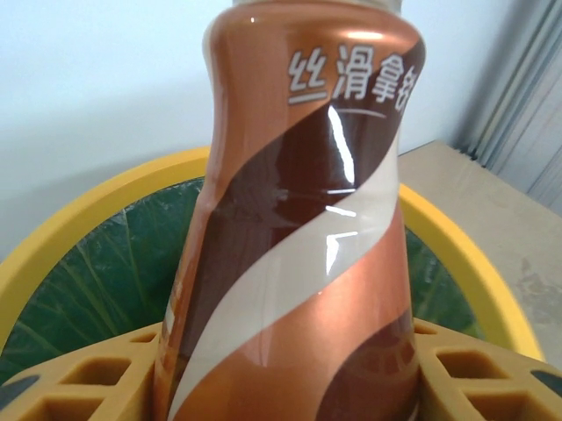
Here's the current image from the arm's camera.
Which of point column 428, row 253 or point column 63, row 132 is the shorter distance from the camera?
Of point column 428, row 253 and point column 63, row 132, the one in front from the camera's view is point column 428, row 253.

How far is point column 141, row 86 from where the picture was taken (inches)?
The z-distance from the camera to point column 141, row 86 is 15.4 inches.

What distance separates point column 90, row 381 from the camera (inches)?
The camera is separated from point column 90, row 381 by 2.9 inches.

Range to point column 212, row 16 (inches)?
From the lens, point column 212, row 16 is about 14.9 inches away.

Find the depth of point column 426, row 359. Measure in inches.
The distance from the camera to point column 426, row 359 is 2.6 inches.

